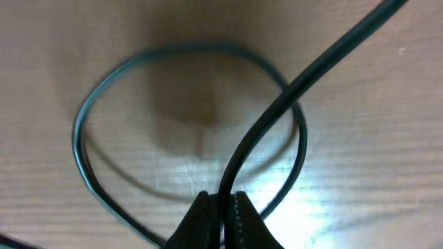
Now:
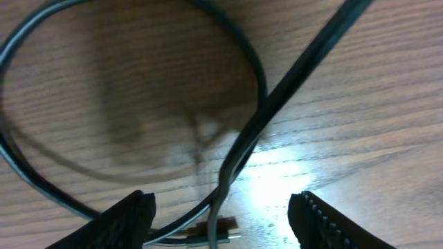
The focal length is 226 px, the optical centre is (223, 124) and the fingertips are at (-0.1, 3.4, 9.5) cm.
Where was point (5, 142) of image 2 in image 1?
[81, 152]
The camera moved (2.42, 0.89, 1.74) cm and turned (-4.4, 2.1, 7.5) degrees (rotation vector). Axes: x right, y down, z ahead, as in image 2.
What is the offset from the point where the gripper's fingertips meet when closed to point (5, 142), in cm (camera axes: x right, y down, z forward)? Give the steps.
Match in image 1: (81, 152)
Lens distortion: small
Without the rotation = (81, 152) rotated by (4.4, -2.1, -7.5) degrees = (75, 154)
Shift in x = 75 − 5 = 70 px
Pixels from centre = 75 − 223 = -148 px
Depth = (focal length × move right − pixels from centre × move ahead) / shift = (226 × 2.42 − (-148) × 1.74) / 70 = (546.92 − (-257.52)) / 70 = 804.44 / 70 = 11.5 cm
Right of the camera ≈ -11.3 cm
Down from the camera ≈ 0.9 cm
From the fingertips = (right, down, depth) − fingertips = (-11.3, 0.9, 11.5) − (-0.1, 3.4, 9.5) = (-11.2, -2.5, 2.0) cm
Between the fingers? no
